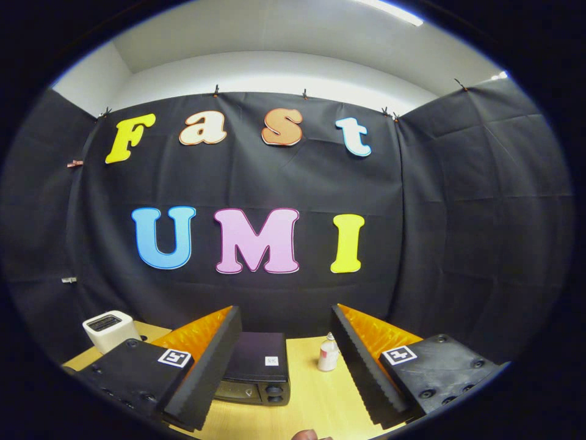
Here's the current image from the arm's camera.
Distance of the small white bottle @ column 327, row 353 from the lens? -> around 45.8 cm
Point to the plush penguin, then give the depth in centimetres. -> not in the image
